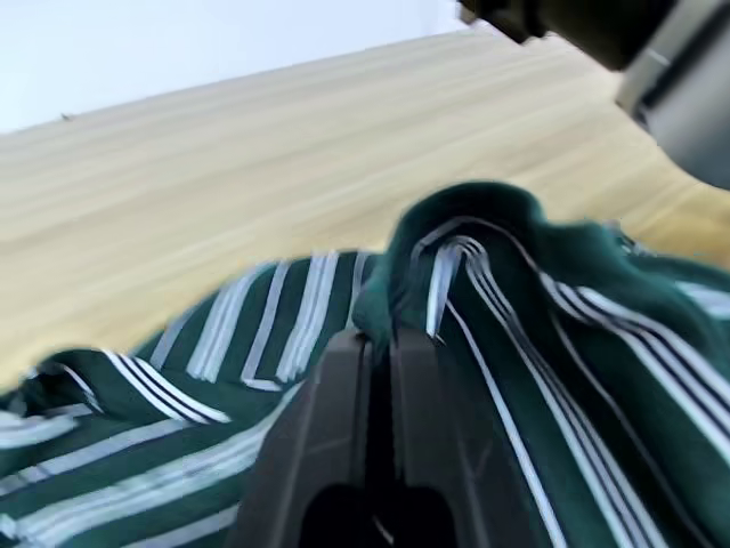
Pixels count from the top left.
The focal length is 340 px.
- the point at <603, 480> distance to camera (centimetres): 9.2
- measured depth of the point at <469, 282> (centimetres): 11.7
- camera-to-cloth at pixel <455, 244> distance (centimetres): 12.0
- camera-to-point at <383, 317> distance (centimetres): 8.7
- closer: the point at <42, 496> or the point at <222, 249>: point at <42, 496>
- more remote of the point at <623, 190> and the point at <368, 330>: point at <623, 190>
